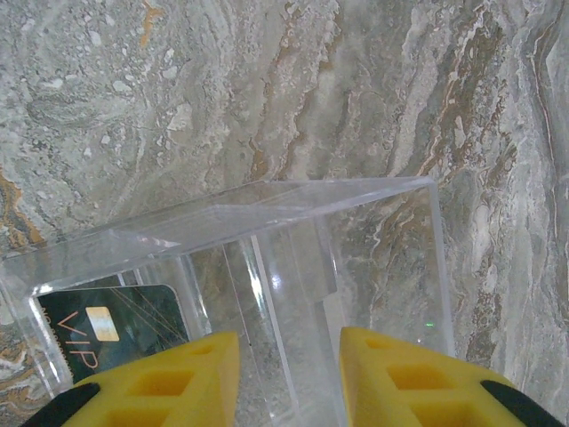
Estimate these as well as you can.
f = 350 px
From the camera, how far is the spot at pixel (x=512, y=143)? 20.3 centimetres.
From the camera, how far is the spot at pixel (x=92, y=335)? 9.6 centimetres.
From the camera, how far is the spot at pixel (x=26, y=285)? 11.0 centimetres.
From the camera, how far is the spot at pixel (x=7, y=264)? 10.8 centimetres.
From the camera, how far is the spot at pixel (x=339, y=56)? 14.7 centimetres.
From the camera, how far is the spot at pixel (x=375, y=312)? 17.4 centimetres.
